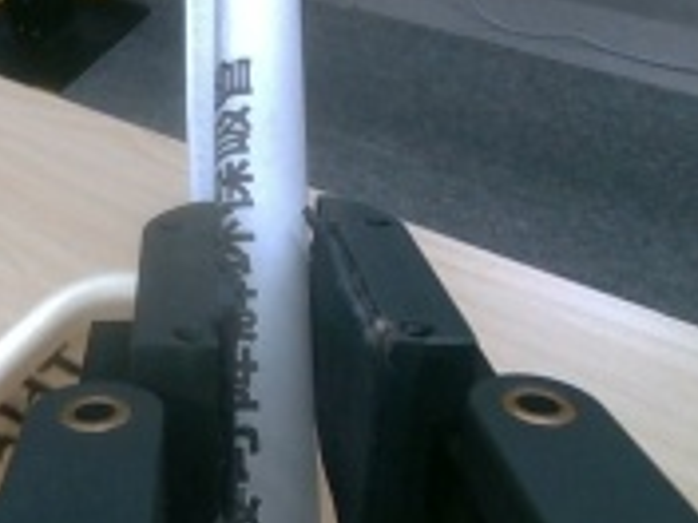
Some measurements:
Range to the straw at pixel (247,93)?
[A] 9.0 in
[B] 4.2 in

B

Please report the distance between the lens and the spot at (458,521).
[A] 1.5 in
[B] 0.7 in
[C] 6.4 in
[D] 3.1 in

D

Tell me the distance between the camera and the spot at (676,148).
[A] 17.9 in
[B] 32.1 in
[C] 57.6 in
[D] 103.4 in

C

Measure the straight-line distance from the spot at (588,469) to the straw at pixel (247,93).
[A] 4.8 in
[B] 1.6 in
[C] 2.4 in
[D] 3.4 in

C

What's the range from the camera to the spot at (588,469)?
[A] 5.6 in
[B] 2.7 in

B

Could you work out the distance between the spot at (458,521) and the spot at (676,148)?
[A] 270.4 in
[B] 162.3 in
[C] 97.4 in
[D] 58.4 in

D

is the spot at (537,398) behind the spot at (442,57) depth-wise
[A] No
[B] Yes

A

